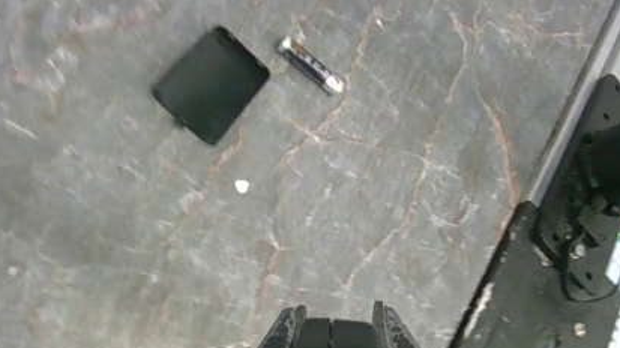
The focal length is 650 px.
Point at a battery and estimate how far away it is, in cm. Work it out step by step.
Pixel: (311, 65)
Edges: (281, 39), (339, 93)
Apparent size = √((339 − 281)² + (93 − 39)²) = 79 px
Physical size ≈ 4.4 cm
Distance from the camera = focal length × physical size / apparent size = 650 × 4.4 / 79 = 36.2 cm
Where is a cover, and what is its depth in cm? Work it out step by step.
Pixel: (210, 83)
Edges: (181, 55), (240, 113)
Apparent size = √((240 − 181)² + (113 − 55)²) = 83 px
Physical size ≈ 4.0 cm
Distance from the camera = focal length × physical size / apparent size = 650 × 4.0 / 83 = 31.3 cm
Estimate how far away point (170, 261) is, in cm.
29.4
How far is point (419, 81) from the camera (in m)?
0.42
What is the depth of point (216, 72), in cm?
32.9
